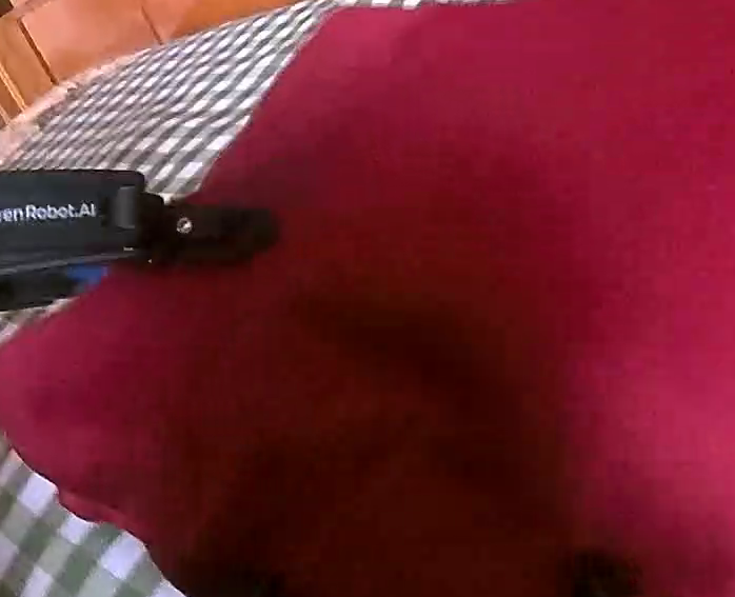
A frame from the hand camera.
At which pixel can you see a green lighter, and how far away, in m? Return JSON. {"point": null, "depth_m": null}
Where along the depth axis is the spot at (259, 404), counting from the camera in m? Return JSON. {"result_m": 0.145}
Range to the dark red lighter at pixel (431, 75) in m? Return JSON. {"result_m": null}
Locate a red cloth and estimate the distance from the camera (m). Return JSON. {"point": [475, 300], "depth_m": 0.142}
